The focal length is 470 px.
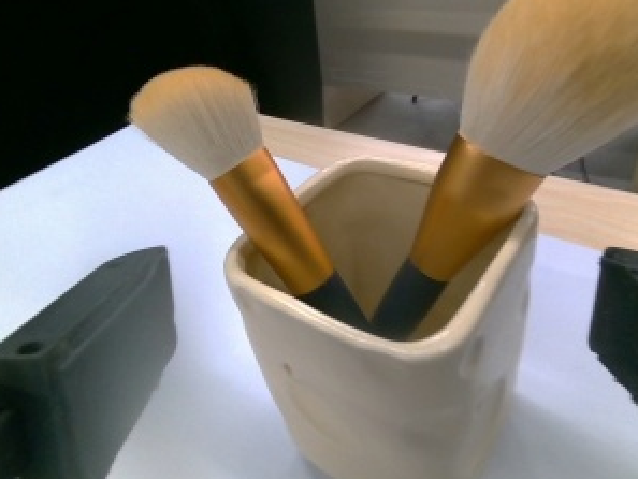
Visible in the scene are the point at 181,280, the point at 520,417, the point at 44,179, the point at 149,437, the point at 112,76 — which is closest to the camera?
the point at 520,417

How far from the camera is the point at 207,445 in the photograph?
21.7 cm

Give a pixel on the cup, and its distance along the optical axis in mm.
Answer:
[392,374], 112 mm

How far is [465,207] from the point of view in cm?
13.5

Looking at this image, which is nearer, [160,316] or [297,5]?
[160,316]

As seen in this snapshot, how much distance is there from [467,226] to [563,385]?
0.12 meters

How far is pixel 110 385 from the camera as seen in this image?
0.231ft

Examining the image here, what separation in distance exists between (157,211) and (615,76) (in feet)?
1.15

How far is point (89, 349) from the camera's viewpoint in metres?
0.07

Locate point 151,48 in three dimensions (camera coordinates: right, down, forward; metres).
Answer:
(-0.384, -0.440, 1.085)

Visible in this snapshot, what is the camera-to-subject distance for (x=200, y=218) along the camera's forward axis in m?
0.37

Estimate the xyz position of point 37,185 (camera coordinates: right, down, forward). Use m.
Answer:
(-0.278, -0.053, 0.474)

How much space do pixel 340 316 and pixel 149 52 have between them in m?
1.11

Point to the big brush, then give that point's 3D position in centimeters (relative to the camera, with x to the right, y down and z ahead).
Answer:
(518, 149), at (5.3, -2.4, 12.1)

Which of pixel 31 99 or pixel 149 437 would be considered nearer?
pixel 149 437

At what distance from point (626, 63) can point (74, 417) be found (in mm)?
127

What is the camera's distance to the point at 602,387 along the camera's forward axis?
0.667ft

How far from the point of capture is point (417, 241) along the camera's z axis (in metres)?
0.15

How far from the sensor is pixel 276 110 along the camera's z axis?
133.7cm
